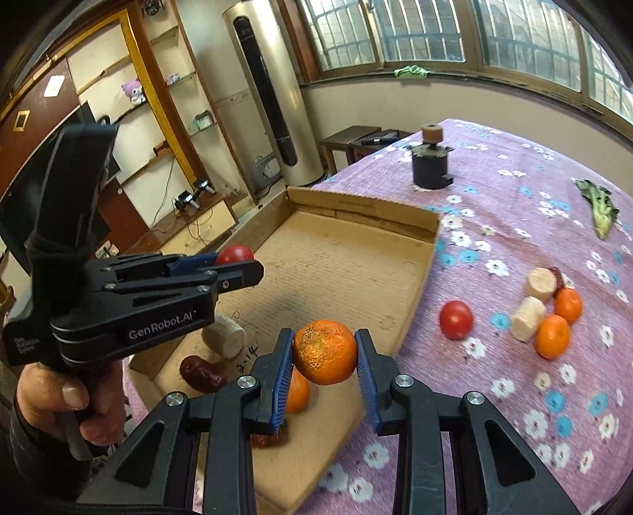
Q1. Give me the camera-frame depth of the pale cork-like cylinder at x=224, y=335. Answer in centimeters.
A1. About 18.3 cm.

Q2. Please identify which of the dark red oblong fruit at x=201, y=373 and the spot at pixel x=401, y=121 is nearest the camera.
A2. The dark red oblong fruit at x=201, y=373.

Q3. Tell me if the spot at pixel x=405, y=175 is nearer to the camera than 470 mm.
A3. Yep.

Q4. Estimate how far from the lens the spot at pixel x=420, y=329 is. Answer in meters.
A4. About 0.190 m.

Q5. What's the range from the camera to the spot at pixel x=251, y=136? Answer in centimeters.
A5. About 181.2 cm.

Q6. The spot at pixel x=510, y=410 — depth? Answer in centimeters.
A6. About 12.0 cm.

